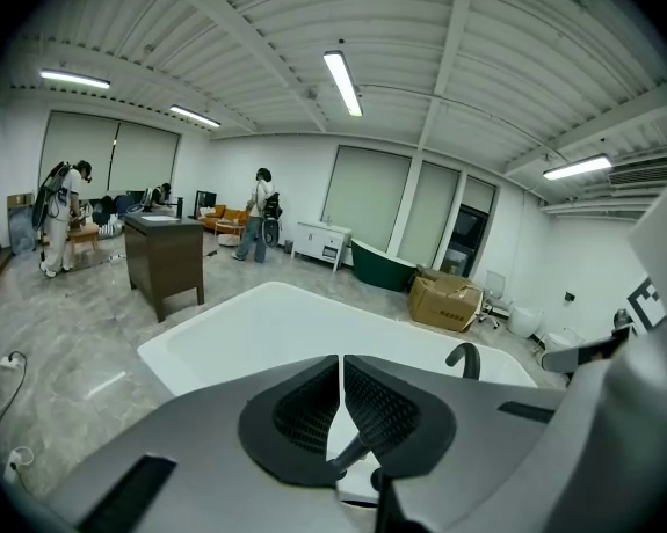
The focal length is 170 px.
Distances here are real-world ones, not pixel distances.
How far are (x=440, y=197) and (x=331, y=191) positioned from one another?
7.200ft

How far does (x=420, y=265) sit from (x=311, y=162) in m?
3.047

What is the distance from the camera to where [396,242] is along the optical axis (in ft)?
10.662

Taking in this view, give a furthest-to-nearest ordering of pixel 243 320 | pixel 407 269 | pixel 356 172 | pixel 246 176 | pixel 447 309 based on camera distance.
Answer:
pixel 246 176 > pixel 356 172 > pixel 407 269 > pixel 447 309 > pixel 243 320

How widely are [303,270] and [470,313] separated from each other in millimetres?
2517

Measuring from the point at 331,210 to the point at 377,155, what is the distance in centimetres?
146.7

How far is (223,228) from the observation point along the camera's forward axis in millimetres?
3534

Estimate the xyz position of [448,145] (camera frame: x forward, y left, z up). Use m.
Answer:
(2.418, -2.005, 2.179)

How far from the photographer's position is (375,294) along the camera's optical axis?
2559 mm

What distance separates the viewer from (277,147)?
361.8 cm

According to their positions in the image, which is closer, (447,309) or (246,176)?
(447,309)

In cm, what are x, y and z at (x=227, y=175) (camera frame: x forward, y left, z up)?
(416.0, 290.8, 252.3)

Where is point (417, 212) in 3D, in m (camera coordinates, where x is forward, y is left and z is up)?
(3.124, -1.609, 1.060)

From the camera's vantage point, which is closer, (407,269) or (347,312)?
(347,312)

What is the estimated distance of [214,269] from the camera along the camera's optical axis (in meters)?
2.156

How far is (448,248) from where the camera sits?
310.9cm

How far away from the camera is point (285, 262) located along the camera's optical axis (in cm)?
311.5

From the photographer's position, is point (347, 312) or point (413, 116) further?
point (413, 116)

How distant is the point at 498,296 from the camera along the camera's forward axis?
7.700 feet

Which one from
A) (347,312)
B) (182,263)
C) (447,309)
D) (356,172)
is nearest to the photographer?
(347,312)

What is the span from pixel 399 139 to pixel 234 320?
360.9cm

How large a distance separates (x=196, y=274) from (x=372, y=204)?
3126mm

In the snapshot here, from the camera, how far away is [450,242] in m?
3.072
